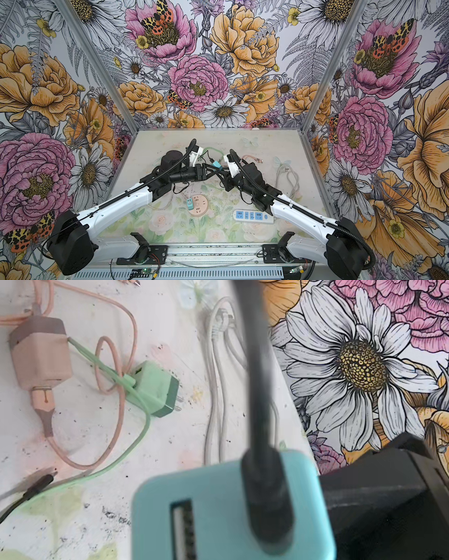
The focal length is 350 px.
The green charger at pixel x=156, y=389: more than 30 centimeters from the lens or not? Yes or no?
yes
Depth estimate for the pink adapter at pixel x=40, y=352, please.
27.4 centimeters
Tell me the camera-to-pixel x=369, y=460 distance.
13.2 centimeters
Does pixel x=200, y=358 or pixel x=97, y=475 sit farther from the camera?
pixel x=200, y=358
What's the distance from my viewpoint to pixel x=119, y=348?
38.1 centimeters
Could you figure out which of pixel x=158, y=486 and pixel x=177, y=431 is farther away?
pixel x=177, y=431
